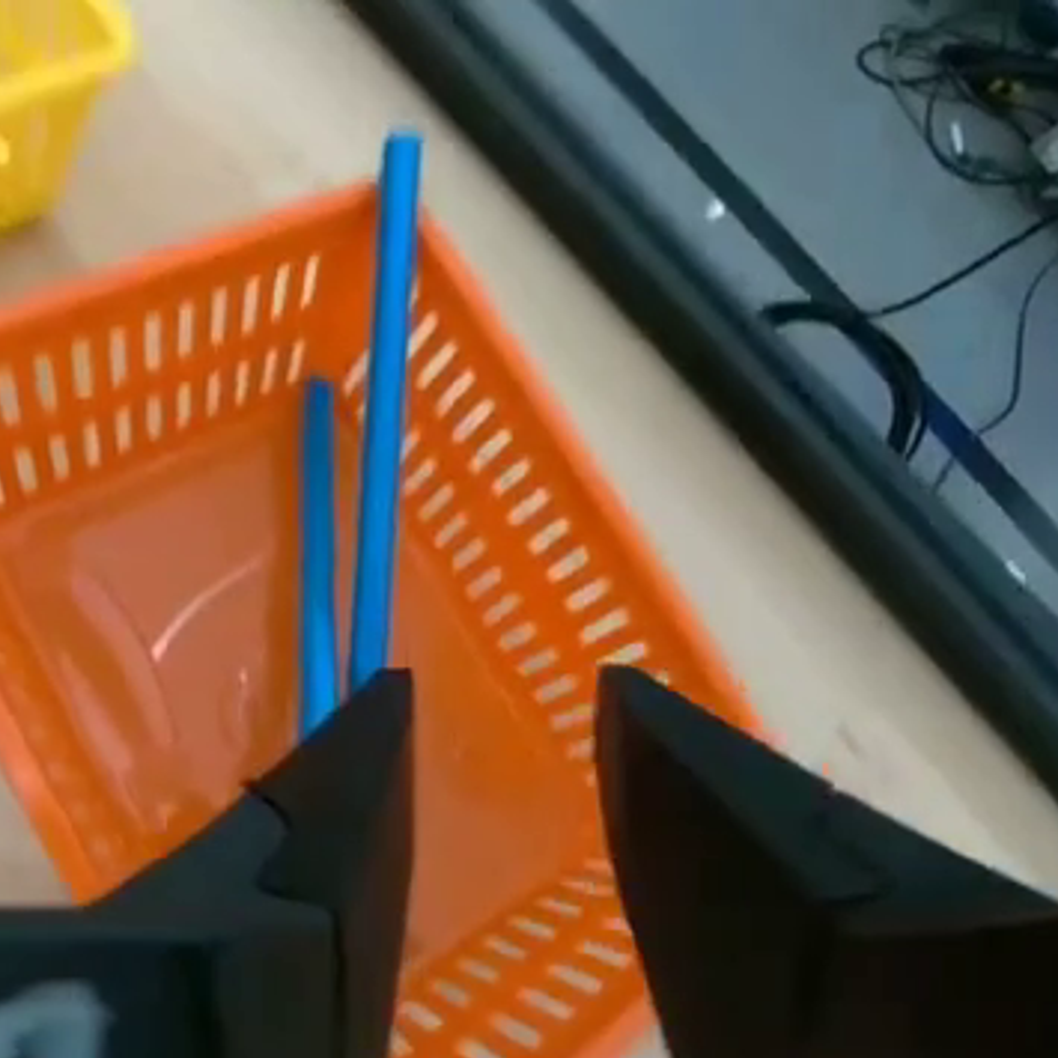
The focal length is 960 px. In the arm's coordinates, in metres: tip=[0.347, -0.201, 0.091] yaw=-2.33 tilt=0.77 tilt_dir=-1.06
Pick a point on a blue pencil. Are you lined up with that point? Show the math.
Blue pencil: pixel (400, 147)
Going straight down, the gripper lands at: (326, 797)
Gap right in the image ≈ -0.002 m
Gap up in the image ≈ 0.114 m
Image right, in the arm's axes = (cos(yaw), sin(yaw)) = (cos(-2.33), sin(-2.33)) = (-0.688, -0.725)
Image up, in the arm's axes = (-sin(yaw), cos(yaw)) = (0.725, -0.688)
Move = gap right × image right + gap up × image up = -0.002 × (-0.688, -0.725) + 0.114 × (0.725, -0.688) = (0.084, -0.077) m
New position = tip + move = (0.347, -0.201) + (0.084, -0.077) = (0.431, -0.278) m
Distance to move = √(0.084² + (-0.077)²) = 0.114 m
Lined up (within 0.02 m)? 0.114 ≥ 0.02, so no
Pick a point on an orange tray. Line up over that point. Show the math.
Orange tray: pixel (64, 433)
Going straight down, the gripper lands at: (326, 797)
Gap right in the image ≈ -0.059 m
Gap up in the image ≈ 0.065 m
Image right, in the arm's axes = (cos(yaw), sin(yaw)) = (cos(-2.33), sin(-2.33)) = (-0.688, -0.725)
Image up, in the arm's axes = (-sin(yaw), cos(yaw)) = (0.725, -0.688)
Move = gap right × image right + gap up × image up = -0.059 × (-0.688, -0.725) + 0.065 × (0.725, -0.688) = (0.088, -0.002) m
New position = tip + move = (0.347, -0.201) + (0.088, -0.002) = (0.435, -0.203) m
Distance to move = √(0.088² + (-0.002)²) = 0.088 m
Lined up before moving (within 0.02 m)? 0.088 ≥ 0.02, so no
